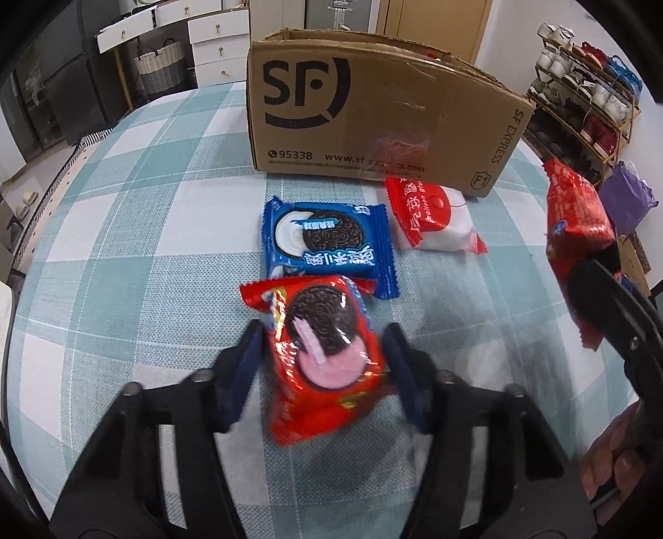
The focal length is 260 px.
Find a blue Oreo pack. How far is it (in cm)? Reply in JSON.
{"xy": [307, 238], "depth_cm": 12.9}
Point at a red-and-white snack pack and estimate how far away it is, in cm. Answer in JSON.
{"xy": [434, 217], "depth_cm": 15.1}
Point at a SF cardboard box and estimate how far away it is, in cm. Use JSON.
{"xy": [339, 103], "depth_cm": 13.7}
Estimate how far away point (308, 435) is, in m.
0.09
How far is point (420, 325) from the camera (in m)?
0.14
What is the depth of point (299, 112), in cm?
14.3
